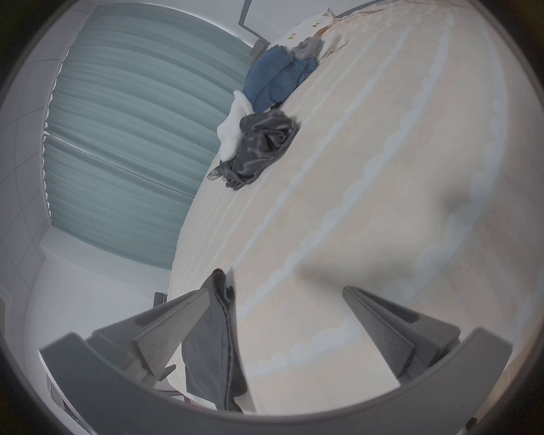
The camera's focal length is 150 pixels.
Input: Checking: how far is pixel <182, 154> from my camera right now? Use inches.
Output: about 52.1 inches
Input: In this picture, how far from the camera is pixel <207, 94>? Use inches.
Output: about 41.3 inches
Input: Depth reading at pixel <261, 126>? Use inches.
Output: about 8.6 inches
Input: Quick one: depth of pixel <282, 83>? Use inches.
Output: about 11.0 inches
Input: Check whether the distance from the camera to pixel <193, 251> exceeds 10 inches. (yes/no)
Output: yes
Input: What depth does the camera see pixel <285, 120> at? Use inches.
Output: about 8.4 inches
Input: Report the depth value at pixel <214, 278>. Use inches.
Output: about 8.1 inches
